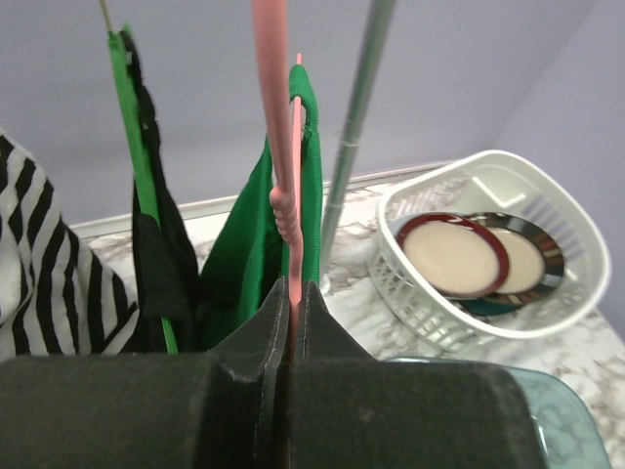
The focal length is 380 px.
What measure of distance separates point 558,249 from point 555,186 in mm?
131

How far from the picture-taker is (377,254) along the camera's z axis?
26.74 inches

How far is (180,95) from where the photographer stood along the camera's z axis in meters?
0.573

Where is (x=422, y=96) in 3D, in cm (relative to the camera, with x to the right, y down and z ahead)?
(21.3, -28.3, 75.5)

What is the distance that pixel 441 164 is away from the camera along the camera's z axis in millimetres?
961

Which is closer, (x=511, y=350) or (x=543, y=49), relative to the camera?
(x=511, y=350)

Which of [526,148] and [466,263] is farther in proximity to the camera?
[526,148]

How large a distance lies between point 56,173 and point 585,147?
3.287 feet

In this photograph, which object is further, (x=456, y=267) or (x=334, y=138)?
(x=334, y=138)

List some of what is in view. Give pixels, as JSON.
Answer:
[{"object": "pink wire", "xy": [291, 195]}]

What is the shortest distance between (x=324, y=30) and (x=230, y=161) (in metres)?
0.282

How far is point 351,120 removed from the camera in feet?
1.247

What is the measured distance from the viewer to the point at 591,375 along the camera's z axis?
70.0 centimetres

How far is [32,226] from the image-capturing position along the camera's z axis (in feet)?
1.400

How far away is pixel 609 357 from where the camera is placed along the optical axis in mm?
730

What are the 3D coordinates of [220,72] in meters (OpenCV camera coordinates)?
(-0.141, -0.248, 0.567)

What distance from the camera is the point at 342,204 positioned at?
0.488 m

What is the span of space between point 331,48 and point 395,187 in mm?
246
